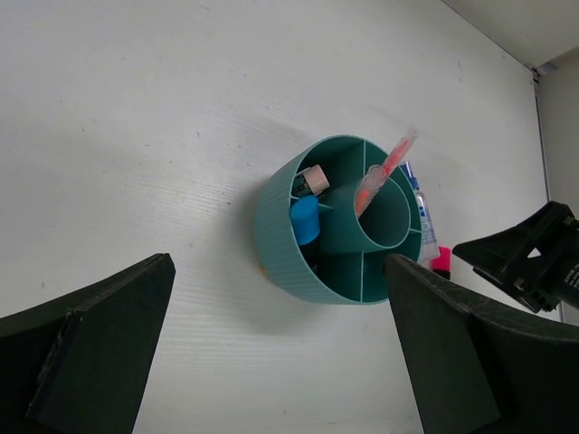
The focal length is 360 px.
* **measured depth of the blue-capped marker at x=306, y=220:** 26.7 centimetres
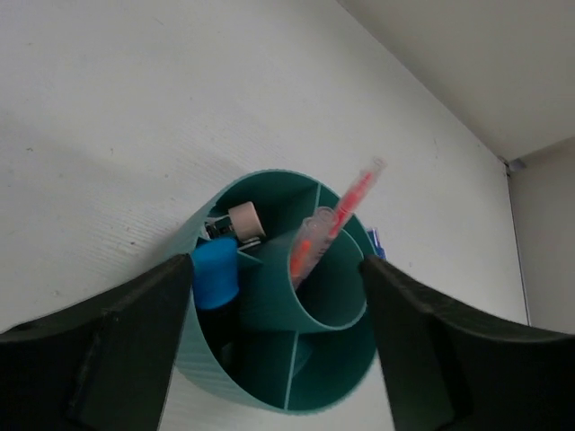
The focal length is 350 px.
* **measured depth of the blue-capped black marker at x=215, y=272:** 17.8 centimetres
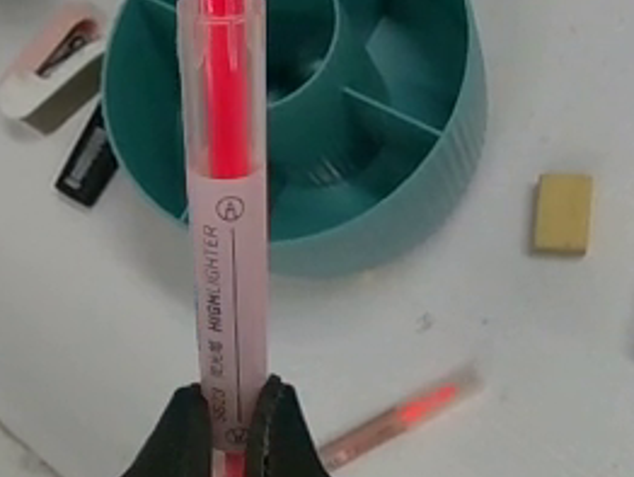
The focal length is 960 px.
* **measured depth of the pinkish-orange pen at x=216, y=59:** 10.5 centimetres
